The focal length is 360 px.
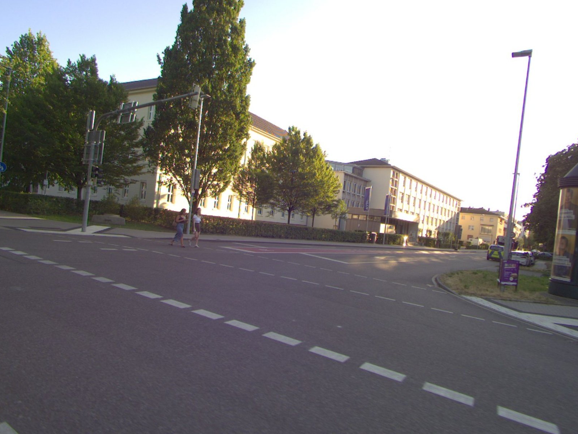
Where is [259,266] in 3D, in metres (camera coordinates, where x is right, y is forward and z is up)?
(-1.00, 12.24, -1.63)

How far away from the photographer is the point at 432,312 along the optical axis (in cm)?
842

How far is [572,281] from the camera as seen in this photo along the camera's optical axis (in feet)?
42.6

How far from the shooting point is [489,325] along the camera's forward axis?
776 cm

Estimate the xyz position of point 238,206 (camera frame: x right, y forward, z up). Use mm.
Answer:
(-6903, 48930, 1349)

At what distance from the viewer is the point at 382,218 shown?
2120 inches

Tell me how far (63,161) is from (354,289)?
75.7 ft

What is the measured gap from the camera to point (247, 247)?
20.5m

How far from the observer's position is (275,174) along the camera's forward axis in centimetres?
3883

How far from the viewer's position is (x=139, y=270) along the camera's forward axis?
8503 millimetres

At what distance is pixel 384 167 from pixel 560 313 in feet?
196

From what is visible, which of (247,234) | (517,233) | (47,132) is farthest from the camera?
(517,233)

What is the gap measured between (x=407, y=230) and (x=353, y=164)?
752 inches

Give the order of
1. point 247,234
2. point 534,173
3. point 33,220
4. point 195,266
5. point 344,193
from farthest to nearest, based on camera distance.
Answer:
1. point 344,193
2. point 534,173
3. point 247,234
4. point 33,220
5. point 195,266

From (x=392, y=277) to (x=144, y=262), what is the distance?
947 centimetres

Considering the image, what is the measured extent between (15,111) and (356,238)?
108 feet

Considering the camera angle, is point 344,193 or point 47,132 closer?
point 47,132

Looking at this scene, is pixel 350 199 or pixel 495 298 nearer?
pixel 495 298

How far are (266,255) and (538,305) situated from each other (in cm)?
1042

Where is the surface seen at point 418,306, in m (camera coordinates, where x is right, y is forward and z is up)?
(3.30, 8.95, -2.18)

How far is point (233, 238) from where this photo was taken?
80.6 ft

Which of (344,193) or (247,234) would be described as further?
(344,193)

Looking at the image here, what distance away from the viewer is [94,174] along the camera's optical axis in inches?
664
